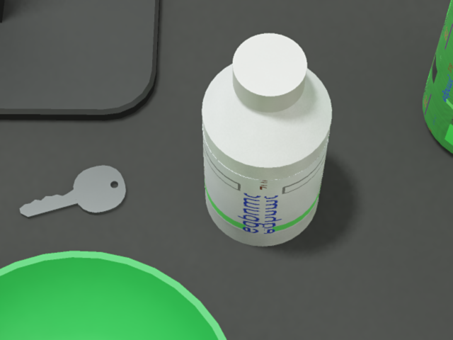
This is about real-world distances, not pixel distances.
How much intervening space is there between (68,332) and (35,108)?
0.402 feet

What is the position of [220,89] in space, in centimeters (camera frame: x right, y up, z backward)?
(-0.3, 3.4, -47.8)

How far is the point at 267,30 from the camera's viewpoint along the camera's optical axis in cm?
60.6

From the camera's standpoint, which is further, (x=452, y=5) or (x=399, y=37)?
(x=399, y=37)

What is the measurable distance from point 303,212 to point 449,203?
0.08m

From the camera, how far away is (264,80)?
1.482ft

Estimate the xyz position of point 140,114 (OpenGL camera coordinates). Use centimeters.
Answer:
(-4.4, 2.9, -58.2)

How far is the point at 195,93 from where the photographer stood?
588 millimetres

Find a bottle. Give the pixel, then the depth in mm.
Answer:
[265, 142], 469 mm

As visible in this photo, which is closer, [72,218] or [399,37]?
[72,218]

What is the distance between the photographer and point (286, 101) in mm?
455

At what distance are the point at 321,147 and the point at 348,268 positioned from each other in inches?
3.23

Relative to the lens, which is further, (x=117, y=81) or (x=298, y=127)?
(x=117, y=81)

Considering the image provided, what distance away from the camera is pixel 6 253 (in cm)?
54.6

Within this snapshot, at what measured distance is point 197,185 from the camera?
563 mm

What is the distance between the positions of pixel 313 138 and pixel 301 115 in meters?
0.01

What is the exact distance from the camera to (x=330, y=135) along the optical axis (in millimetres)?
576

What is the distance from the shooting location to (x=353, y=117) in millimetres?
581
